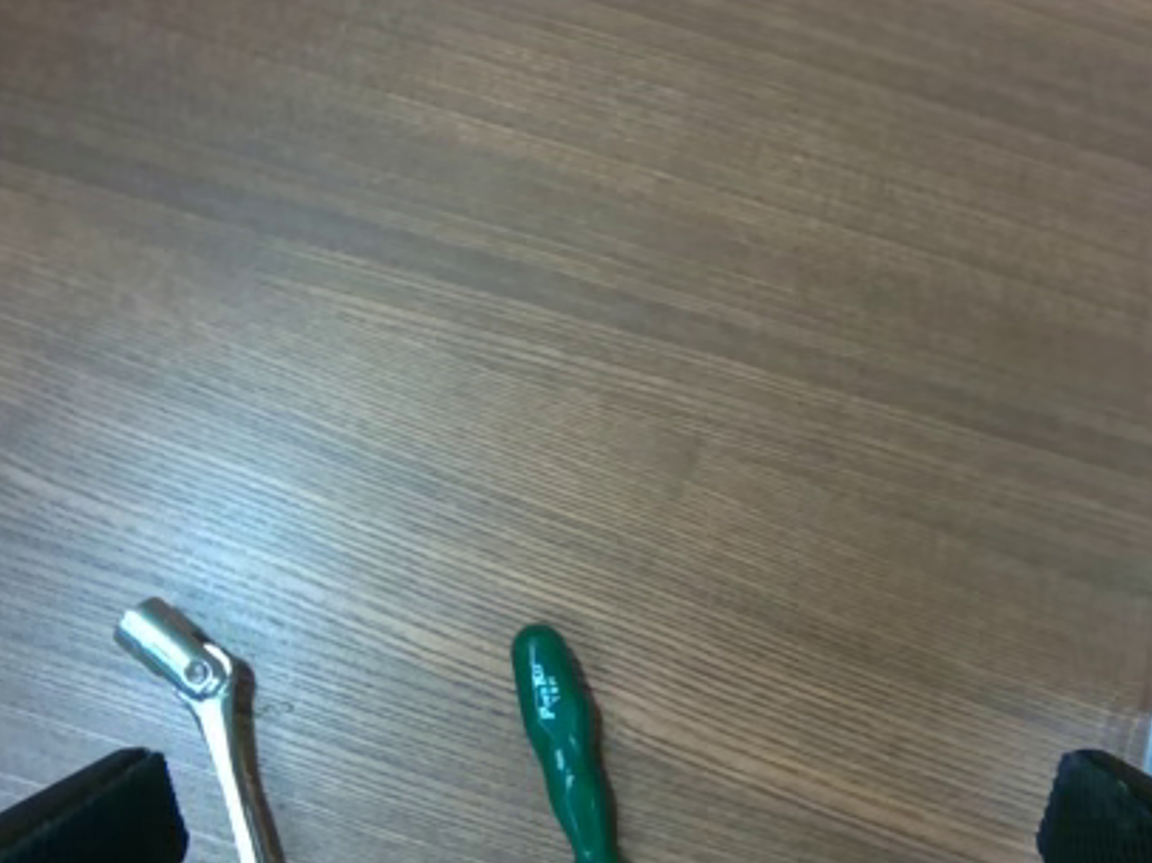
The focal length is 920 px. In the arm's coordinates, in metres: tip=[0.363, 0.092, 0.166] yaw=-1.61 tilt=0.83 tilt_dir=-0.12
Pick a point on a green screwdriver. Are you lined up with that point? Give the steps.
Green screwdriver: pixel (550, 691)
Where the gripper would land if lowered vertically: (559, 814)
Error right in the picture ≈ -0.003 m
Error up in the picture ≈ 0.033 m
Picture right, in the arm's axes = (cos(yaw), sin(yaw)) = (cos(-1.61), sin(-1.61)) = (-0.039, -0.999)
Picture up, in the arm's axes = (-sin(yaw), cos(yaw)) = (0.999, -0.039)
Move = error right × picture right + error up × picture up = -0.003 × (-0.039, -0.999) + 0.033 × (0.999, -0.039) = (0.033, 0.002) m
Target = tip + move = (0.363, 0.092) + (0.033, 0.002) = (0.396, 0.094) m
Length of the move = √(0.033² + 0.002²) = 0.033 m
Lined up (within 0.02 m)? 0.033 ≥ 0.02, so no
